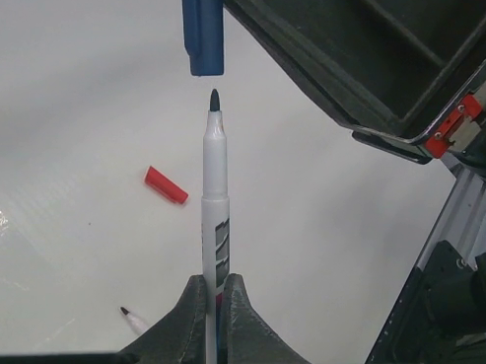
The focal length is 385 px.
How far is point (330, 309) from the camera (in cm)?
37.6
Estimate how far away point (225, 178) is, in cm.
13.3
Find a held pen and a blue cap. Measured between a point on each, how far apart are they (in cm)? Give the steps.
Held pen: at (216, 206), depth ≈ 13.2 cm
Blue cap: at (203, 28), depth ≈ 11.2 cm
Difference across the image ≈ 5.2 cm
Depth difference = 13.2 − 11.2 = 2.0 cm
Total distance = √(difference across the image² + depth difference²) = √(5.2² + 2.0²) = 5.6 cm
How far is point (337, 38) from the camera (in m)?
0.113
